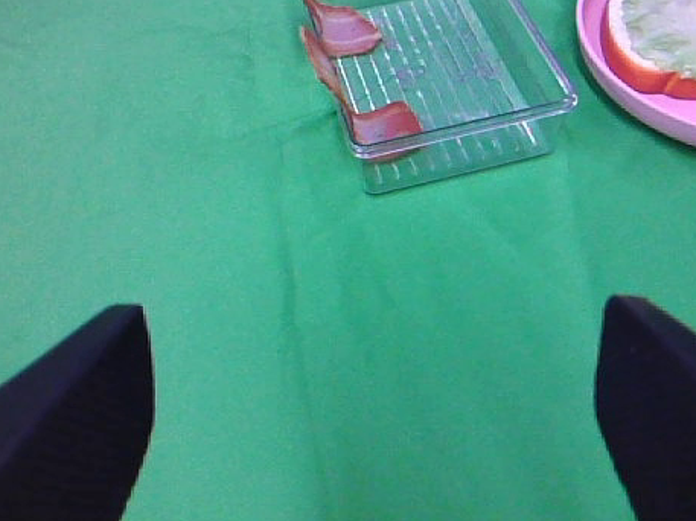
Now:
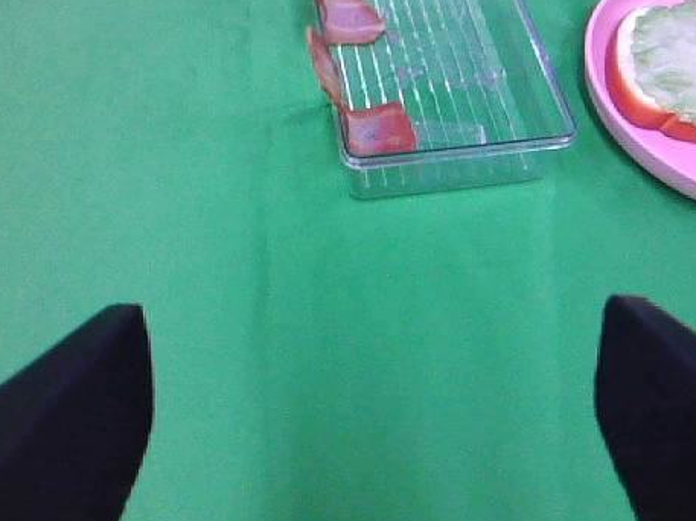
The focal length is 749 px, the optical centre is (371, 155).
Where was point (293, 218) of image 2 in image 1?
[312, 221]
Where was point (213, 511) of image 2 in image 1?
[263, 507]
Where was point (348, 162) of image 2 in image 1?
[356, 153]
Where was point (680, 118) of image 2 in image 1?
[680, 75]
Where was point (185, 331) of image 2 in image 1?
[217, 338]
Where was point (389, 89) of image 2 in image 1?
[391, 90]
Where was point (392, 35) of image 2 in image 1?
[388, 42]
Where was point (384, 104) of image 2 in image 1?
[388, 104]
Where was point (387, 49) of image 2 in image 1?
[385, 55]
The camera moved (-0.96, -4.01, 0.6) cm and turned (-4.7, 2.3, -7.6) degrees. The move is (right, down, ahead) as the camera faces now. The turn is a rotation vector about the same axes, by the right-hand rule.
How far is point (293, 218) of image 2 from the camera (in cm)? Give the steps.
In image 1: (312, 221)
Lens distortion: small
Corrected for the turn = (312, 221) rotated by (4.7, -2.3, 7.6) degrees = (278, 149)
Parallax in y = 149 - 218 = -69 px
Pixels from centre = 149 - 155 = -6 px
Depth = (focal length × move down - pixels from centre × move ahead) / parallax = (749 × (-4.01) - (-6) × 0.6) / (-69) = (-3003.49 - (-3.6)) / (-69) = -2999.89 / (-69) = 43.5 cm
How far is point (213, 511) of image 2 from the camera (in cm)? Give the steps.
In image 1: (263, 507)
Lens distortion: small
Corrected for the turn = (263, 507) rotated by (4.7, -2.3, 7.6) degrees = (196, 419)
Parallax in y = 419 - 511 = -92 px
Pixels from centre = 419 - 155 = 264 px
Depth = (focal length × move down - pixels from centre × move ahead) / parallax = (749 × (-4.01) - 264 × 0.6) / (-92) = (-3003.49 - 158.4) / (-92) = -3161.89 / (-92) = 34.4 cm
